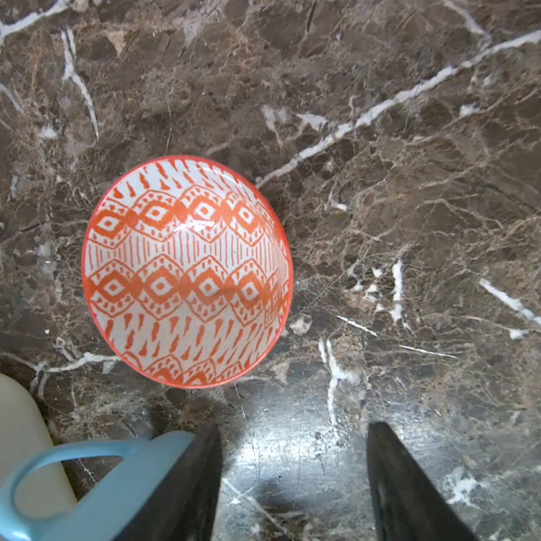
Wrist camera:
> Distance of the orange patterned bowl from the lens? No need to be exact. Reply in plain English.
The orange patterned bowl is at a depth of 21 cm.
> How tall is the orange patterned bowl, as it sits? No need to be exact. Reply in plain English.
In this pose, the height of the orange patterned bowl is 5 cm.
